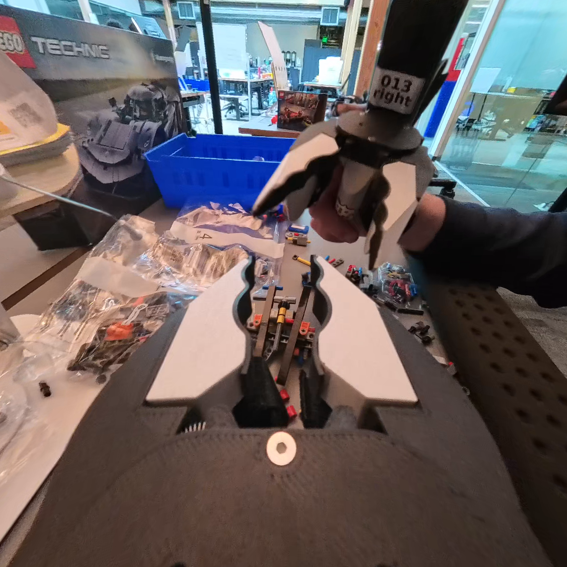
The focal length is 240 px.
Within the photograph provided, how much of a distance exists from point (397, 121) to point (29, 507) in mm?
395

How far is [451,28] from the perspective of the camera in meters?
0.147

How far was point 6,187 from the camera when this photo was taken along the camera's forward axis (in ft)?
0.458

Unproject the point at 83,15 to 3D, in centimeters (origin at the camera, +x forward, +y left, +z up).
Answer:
(454.5, 382.8, 512.1)

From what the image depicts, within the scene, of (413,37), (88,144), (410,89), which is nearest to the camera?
(413,37)

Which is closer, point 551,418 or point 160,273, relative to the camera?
point 551,418

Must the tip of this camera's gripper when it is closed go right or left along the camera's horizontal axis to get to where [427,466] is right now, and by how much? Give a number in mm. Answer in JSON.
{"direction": "right", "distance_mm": 28}

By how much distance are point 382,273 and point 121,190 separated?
46.8cm

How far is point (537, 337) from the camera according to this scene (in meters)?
1.186

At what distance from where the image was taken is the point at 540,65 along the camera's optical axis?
2790mm

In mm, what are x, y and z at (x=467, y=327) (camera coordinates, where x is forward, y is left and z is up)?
(261, -202, -49)

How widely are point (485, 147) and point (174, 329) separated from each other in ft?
16.157

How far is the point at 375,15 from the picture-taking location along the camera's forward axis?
8.191 feet

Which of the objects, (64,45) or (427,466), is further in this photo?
(64,45)

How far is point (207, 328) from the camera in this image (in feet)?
0.275

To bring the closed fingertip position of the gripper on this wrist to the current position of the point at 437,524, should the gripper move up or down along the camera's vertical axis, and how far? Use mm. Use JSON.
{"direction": "down", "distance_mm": 56}

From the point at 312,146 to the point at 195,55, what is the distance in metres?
5.874

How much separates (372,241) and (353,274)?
20.4cm

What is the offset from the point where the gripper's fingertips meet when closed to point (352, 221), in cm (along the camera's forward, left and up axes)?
(8.8, -6.9, 4.7)

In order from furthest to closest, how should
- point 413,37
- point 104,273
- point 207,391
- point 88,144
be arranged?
point 88,144
point 104,273
point 413,37
point 207,391

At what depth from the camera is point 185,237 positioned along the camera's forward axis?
36.9 cm

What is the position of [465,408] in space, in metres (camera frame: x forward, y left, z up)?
(0.060, -0.046, -0.032)

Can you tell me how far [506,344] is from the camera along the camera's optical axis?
0.813 feet

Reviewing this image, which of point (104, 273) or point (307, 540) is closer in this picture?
point (307, 540)

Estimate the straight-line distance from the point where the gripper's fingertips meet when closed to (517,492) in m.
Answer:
0.230

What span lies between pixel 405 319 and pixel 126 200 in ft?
1.657

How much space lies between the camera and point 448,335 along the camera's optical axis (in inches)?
10.38
